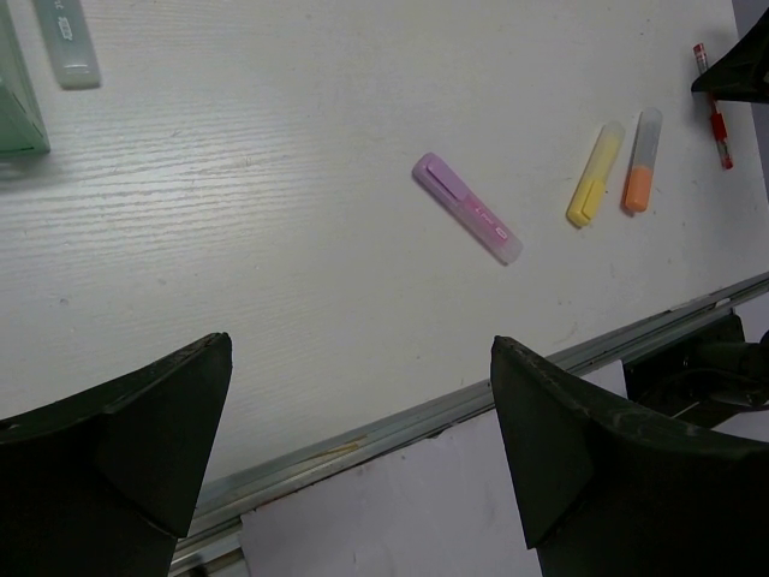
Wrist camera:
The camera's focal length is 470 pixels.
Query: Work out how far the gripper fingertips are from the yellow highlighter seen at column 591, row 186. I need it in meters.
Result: About 0.380m
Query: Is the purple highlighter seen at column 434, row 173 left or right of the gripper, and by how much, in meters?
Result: Right 0.049m
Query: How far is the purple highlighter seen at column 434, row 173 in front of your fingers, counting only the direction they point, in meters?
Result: About 0.222m
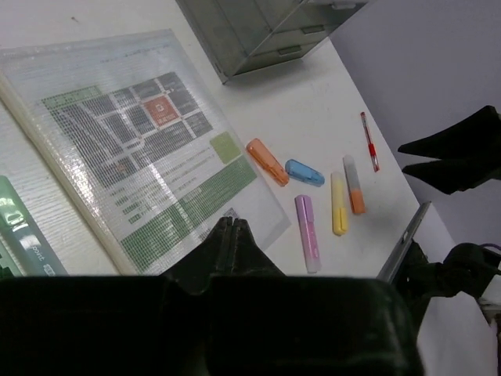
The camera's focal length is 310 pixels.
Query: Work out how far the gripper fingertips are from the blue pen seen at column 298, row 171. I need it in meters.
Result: About 0.359m
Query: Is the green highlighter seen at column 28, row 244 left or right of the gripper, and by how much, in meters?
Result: Left 0.173m
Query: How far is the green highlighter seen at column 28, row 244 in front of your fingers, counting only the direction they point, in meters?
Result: About 0.041m
